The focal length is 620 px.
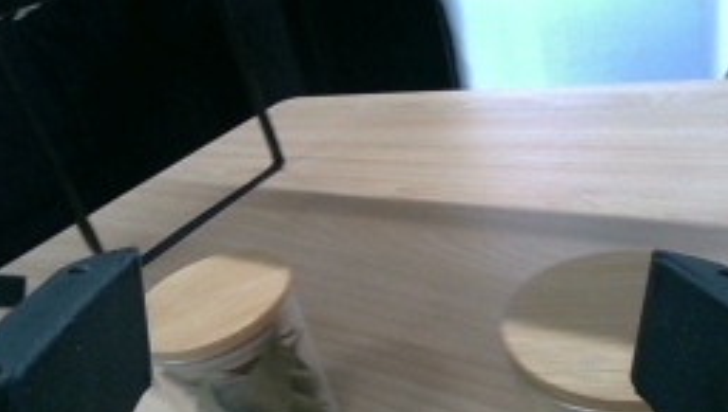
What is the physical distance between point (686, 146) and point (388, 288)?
0.230 meters

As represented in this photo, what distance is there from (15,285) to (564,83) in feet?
5.867

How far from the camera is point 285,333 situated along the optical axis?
9.10 inches

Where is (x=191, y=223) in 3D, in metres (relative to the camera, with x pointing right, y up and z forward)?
(-0.147, -0.015, 0.520)

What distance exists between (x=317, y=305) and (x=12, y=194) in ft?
3.683

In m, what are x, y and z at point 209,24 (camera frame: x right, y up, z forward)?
(-0.401, 0.467, 1.607)

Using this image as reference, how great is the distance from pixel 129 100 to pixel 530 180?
122.0 centimetres

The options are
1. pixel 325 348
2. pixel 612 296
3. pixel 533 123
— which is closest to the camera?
pixel 612 296

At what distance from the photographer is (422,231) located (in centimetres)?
41.5

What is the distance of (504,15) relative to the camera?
1.924 meters

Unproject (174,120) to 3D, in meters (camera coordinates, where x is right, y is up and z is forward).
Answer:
(-0.474, 0.212, 1.544)

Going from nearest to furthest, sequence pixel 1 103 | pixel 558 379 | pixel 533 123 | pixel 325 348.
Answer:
1. pixel 558 379
2. pixel 325 348
3. pixel 533 123
4. pixel 1 103

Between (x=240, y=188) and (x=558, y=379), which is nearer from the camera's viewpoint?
(x=558, y=379)

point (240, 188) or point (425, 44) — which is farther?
point (425, 44)

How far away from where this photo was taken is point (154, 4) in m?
1.471

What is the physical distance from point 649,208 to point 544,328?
22.8cm

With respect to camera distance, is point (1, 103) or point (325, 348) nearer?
point (325, 348)

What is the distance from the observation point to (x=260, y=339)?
22.1cm

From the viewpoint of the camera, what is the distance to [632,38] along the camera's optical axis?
1772 mm

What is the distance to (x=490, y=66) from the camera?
2.028 meters

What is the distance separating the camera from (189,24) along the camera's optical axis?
1557 millimetres

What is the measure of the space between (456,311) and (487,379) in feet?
0.180

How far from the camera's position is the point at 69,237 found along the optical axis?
1.894 feet
